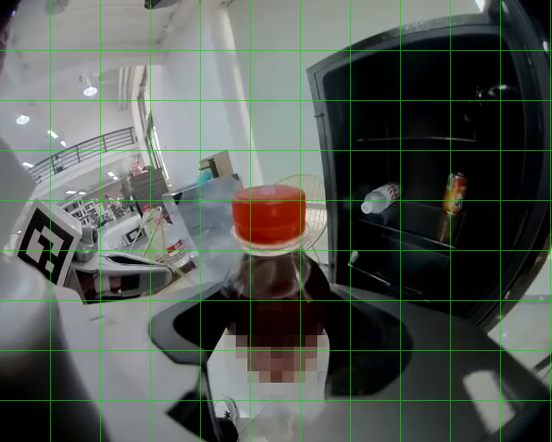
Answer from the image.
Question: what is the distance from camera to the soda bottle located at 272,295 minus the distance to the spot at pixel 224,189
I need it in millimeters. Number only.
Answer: -878

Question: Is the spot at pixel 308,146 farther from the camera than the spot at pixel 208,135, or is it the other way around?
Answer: spot at pixel 208,135

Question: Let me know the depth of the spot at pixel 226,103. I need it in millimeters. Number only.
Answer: 852

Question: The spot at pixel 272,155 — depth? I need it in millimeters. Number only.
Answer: 1075

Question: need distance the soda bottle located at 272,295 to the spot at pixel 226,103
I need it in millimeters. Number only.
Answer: 1233

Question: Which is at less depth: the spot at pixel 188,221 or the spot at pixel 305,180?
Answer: spot at pixel 188,221

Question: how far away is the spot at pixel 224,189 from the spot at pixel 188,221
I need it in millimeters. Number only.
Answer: 314

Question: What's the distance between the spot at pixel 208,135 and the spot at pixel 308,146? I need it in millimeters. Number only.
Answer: 868

